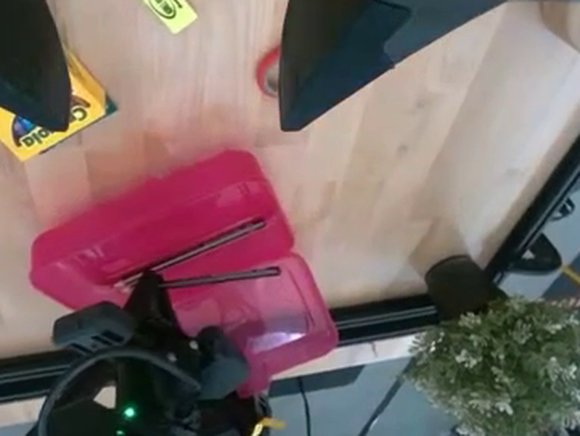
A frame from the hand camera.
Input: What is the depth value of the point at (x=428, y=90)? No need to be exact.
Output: 45 cm
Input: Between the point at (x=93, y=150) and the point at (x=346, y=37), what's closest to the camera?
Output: the point at (x=346, y=37)
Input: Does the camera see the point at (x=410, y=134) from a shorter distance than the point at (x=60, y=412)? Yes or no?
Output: no
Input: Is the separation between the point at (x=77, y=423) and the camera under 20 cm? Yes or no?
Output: no
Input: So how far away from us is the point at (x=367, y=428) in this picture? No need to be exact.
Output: 369 cm
